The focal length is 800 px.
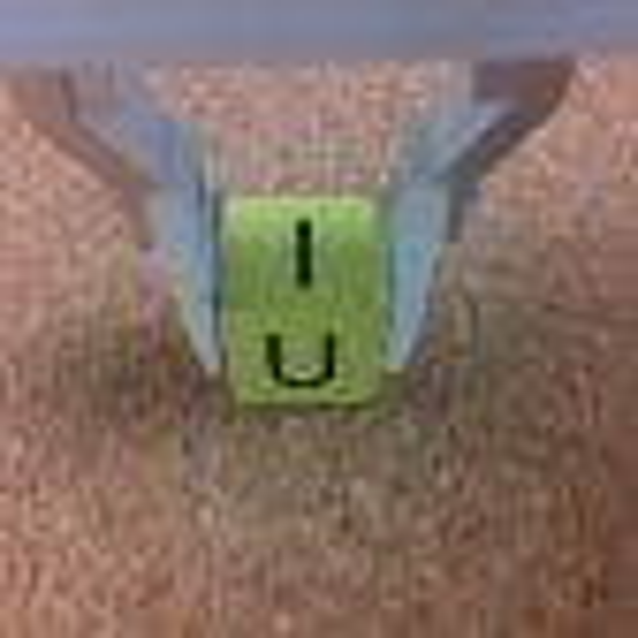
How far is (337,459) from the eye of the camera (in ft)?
0.603

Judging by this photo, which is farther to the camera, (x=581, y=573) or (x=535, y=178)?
(x=535, y=178)

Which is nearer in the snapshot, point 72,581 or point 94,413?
point 72,581

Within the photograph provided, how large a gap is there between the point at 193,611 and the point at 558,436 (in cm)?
8.9

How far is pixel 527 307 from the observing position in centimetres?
21.0

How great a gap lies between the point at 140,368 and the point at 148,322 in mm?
15

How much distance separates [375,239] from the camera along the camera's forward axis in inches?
6.93

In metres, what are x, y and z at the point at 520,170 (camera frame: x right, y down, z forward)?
(0.059, -0.045, 0.243)

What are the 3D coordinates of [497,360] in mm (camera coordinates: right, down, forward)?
(43, 10, 199)

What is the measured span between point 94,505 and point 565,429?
0.109m

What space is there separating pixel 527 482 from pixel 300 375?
0.187 ft

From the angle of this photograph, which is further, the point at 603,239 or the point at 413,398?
the point at 603,239

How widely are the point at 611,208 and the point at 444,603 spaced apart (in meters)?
0.127

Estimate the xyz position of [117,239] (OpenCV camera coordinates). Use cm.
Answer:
(-6.0, -2.3, 23.1)

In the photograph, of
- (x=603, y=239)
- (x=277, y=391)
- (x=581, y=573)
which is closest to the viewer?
(x=581, y=573)

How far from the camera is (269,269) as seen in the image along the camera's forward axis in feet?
0.565

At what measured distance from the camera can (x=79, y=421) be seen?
0.633 ft

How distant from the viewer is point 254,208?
18.0cm

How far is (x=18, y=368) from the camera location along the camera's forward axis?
0.204 meters

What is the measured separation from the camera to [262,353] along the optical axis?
0.588ft

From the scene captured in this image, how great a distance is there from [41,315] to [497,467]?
12.4 cm

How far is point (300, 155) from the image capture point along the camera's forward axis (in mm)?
252

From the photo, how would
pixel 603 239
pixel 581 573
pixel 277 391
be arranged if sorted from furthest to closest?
pixel 603 239 > pixel 277 391 > pixel 581 573
